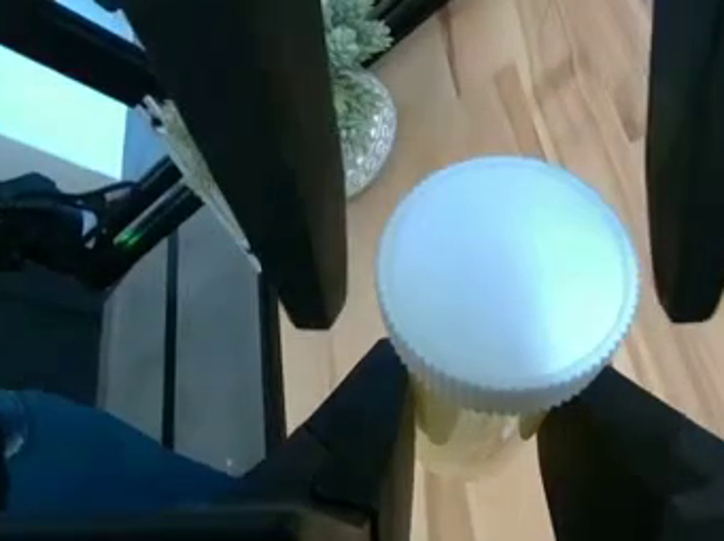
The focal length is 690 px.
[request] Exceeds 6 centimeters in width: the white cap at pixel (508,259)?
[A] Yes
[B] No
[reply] [B]
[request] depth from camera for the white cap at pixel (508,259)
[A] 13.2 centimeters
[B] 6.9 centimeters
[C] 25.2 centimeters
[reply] [B]
